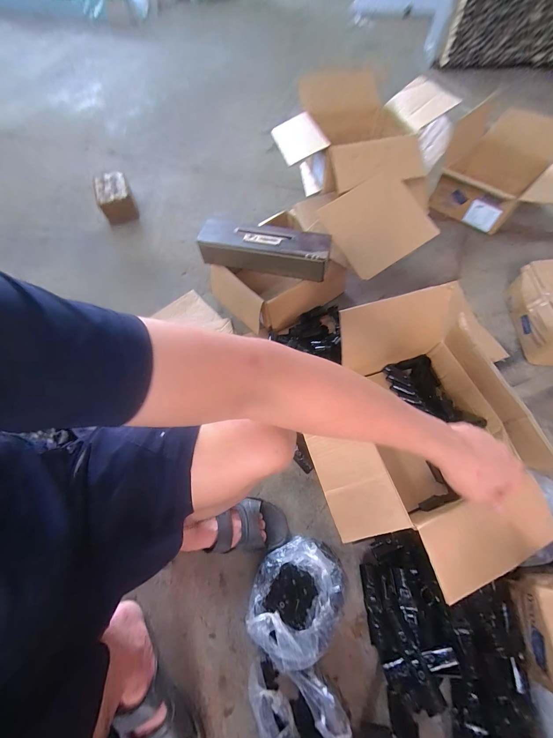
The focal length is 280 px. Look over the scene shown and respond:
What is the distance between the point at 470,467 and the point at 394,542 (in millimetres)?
362

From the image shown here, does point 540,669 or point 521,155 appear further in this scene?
point 521,155

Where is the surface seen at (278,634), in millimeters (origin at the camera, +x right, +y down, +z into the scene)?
(4, 472, 501)

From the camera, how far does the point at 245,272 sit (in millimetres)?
909

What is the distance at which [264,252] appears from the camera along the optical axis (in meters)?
0.804

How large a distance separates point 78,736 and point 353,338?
68.4 centimetres

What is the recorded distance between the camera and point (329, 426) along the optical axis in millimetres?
274

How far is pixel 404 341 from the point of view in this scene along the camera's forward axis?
0.631 m

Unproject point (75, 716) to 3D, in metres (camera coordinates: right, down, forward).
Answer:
(-0.252, 0.434, 0.352)

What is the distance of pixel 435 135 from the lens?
1.087 metres

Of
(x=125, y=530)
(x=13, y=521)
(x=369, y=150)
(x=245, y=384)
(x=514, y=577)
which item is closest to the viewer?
(x=245, y=384)

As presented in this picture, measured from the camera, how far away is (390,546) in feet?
1.943

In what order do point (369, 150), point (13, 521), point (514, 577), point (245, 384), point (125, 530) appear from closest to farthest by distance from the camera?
point (245, 384) < point (13, 521) < point (125, 530) < point (514, 577) < point (369, 150)

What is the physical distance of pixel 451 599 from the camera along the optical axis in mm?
481

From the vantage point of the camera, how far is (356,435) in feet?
0.958

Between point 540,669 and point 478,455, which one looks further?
point 540,669

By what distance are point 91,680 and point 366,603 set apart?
47.1 cm

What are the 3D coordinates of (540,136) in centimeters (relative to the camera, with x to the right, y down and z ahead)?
(108.2, -95.0, 115.3)

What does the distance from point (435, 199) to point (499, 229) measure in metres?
0.275

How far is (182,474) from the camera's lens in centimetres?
34.4

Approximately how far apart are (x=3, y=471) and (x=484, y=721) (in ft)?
2.647

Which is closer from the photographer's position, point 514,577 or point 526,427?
point 526,427

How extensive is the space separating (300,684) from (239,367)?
629mm
